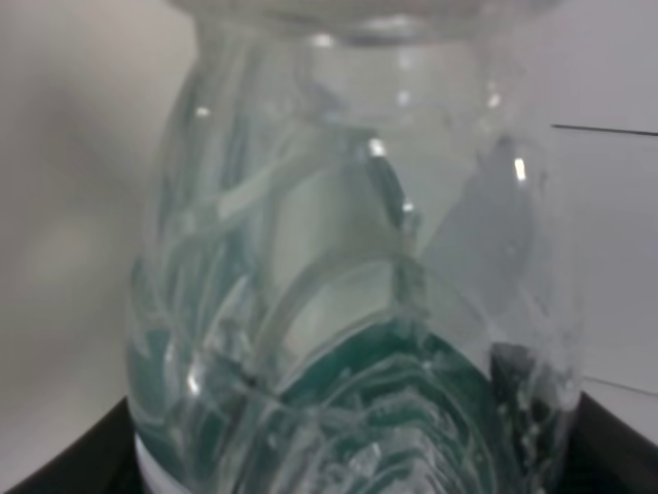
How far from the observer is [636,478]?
0.265 ft

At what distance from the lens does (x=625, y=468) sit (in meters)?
0.08

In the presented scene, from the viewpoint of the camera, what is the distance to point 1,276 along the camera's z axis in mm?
250

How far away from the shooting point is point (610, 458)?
0.288ft

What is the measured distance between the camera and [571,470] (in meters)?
0.10

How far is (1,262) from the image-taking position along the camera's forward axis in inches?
9.80

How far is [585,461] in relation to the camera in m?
0.10
